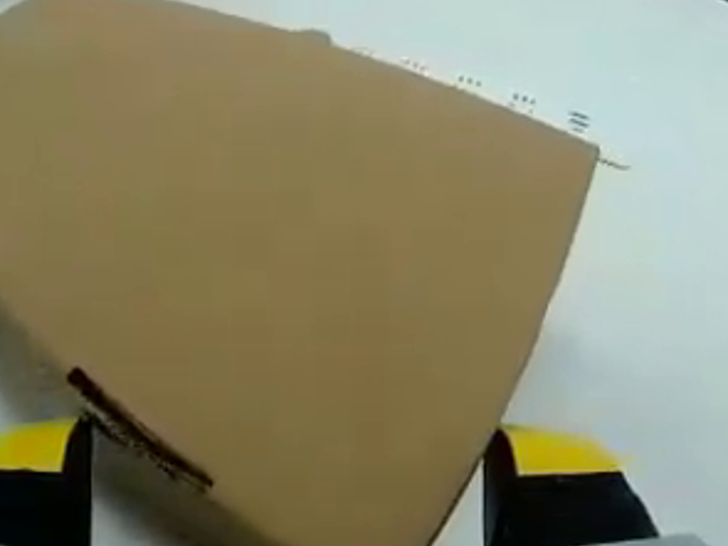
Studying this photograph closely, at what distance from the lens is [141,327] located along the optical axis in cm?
10.8

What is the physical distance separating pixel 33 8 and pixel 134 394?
0.729ft

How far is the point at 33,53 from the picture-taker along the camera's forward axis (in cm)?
17.4

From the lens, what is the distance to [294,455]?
9.5cm

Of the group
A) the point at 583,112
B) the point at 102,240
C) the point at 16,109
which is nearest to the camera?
the point at 102,240

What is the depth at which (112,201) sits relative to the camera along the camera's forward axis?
12.9 centimetres

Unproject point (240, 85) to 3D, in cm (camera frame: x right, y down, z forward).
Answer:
(-4.0, -6.3, 16.2)

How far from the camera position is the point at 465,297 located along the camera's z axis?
120 mm

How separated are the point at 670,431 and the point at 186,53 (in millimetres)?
263

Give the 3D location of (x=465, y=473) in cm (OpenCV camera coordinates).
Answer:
(2.1, 4.0, 9.7)

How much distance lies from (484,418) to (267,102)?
11.4cm

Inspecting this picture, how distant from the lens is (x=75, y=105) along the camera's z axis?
6.03 inches

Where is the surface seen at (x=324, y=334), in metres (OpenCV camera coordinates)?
(-0.008, 0.013, 0.112)

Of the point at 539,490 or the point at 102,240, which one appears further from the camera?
the point at 102,240

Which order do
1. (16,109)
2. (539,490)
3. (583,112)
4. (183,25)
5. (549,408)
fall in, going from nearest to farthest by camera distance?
(539,490), (16,109), (183,25), (549,408), (583,112)

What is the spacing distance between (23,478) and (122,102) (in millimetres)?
126

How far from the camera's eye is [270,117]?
153 millimetres

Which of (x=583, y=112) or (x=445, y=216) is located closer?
(x=445, y=216)

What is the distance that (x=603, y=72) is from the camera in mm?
392

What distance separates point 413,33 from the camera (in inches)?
15.57

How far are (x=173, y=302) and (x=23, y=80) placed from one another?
0.131 meters

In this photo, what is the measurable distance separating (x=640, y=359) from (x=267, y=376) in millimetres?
197

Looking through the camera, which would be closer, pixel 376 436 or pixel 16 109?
pixel 376 436
